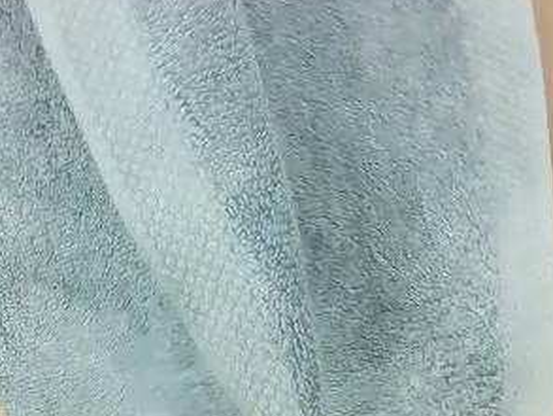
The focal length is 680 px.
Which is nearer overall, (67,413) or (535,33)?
(535,33)

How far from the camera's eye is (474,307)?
0.190 meters

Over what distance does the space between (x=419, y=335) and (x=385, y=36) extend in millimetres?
85

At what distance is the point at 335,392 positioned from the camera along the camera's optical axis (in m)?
0.201

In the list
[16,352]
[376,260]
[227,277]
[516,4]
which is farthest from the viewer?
[16,352]

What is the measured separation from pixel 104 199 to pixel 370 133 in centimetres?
8.0

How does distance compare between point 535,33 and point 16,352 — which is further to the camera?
point 16,352

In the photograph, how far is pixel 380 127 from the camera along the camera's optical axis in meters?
0.183

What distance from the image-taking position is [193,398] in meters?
0.211

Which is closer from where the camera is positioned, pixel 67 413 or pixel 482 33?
pixel 482 33

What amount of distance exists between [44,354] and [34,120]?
3.06 inches

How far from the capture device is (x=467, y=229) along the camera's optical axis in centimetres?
18.5

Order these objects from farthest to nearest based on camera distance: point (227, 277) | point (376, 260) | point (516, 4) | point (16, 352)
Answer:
point (16, 352)
point (376, 260)
point (516, 4)
point (227, 277)

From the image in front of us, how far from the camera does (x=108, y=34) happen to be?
0.158 metres

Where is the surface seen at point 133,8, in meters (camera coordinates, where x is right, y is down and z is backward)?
(-0.034, -0.049, -0.159)

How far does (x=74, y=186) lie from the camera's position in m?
0.200

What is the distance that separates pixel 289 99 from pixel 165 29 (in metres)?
0.041

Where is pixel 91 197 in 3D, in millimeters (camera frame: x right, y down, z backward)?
(-55, -4, -200)

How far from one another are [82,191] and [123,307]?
0.124 feet

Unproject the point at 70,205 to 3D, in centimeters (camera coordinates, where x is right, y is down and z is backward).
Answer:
(-6.2, -0.2, -20.2)

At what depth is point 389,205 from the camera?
187mm

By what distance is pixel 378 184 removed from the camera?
186mm
